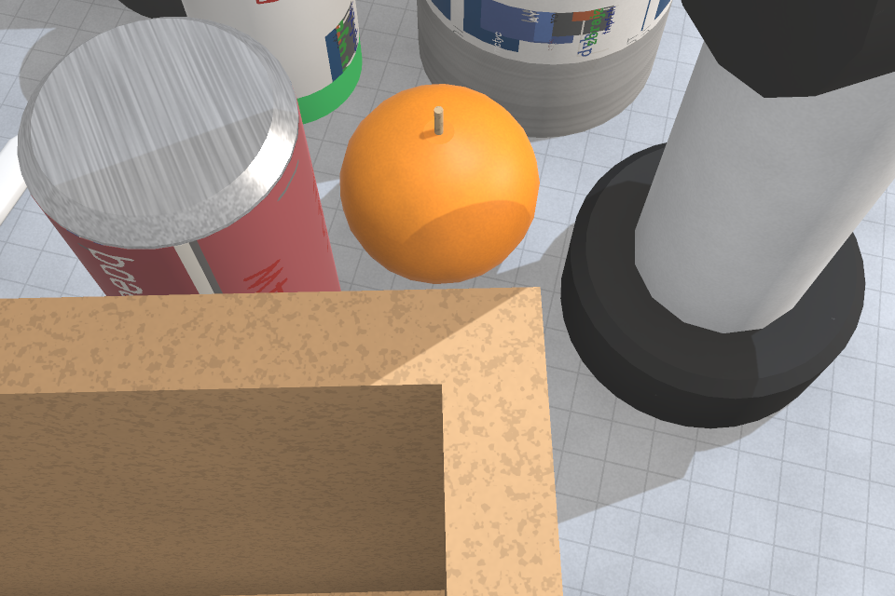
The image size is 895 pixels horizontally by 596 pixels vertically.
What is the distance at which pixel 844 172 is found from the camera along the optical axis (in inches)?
7.60

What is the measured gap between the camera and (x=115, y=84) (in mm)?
181

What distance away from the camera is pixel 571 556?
0.901 feet

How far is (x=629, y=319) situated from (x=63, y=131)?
157 millimetres

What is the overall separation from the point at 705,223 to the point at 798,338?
0.199 feet

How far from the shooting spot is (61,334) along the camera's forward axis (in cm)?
11.9

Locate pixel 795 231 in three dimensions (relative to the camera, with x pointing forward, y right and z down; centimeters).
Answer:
(21.4, 7.8, -1.5)

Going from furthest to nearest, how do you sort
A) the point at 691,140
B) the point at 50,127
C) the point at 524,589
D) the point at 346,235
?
the point at 346,235, the point at 691,140, the point at 50,127, the point at 524,589

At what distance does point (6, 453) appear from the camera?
139mm

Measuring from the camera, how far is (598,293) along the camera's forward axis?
0.892ft

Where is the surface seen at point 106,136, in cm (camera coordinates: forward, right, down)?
(17.6, -6.3, -3.0)

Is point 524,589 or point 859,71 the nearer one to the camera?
point 524,589

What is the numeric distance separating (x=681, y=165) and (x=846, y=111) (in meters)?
0.053

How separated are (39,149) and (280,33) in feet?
0.443

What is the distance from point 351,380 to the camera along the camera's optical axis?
4.60 inches

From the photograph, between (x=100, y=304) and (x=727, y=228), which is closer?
(x=100, y=304)

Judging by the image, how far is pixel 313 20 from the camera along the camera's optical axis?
11.72 inches

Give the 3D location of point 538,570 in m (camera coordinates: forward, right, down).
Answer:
(0.107, 0.010, 0.031)

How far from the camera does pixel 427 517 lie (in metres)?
0.183

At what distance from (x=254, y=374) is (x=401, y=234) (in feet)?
0.517

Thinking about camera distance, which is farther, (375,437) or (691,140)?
(691,140)

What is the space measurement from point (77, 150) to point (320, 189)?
15.5 centimetres

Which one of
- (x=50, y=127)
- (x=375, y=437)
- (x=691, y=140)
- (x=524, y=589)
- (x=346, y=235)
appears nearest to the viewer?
(x=524, y=589)
